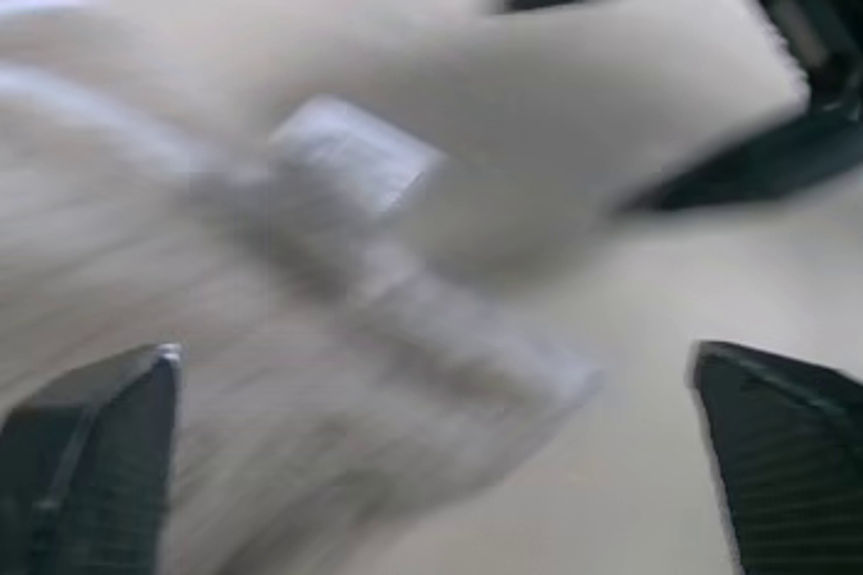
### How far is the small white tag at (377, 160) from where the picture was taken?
About 245 mm from the camera.

